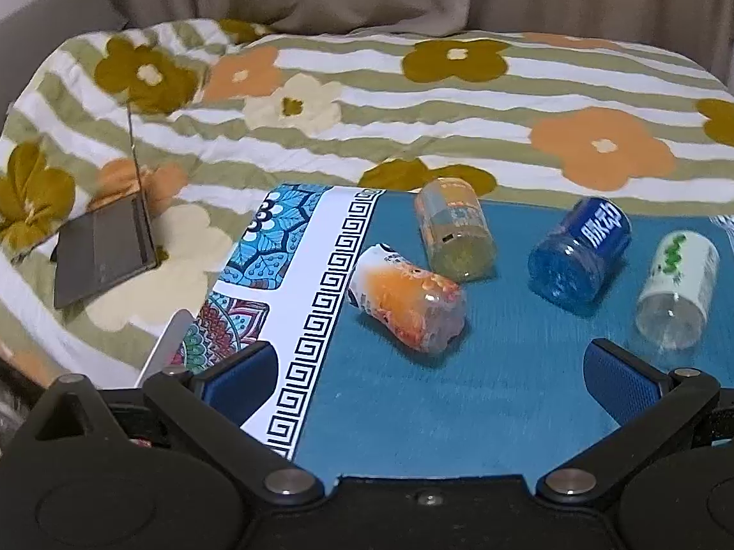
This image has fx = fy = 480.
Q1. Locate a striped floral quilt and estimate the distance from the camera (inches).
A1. (x=441, y=113), 38.6 inches

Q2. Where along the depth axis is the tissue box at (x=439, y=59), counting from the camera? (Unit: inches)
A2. I can't tell, because I don't see any tissue box.

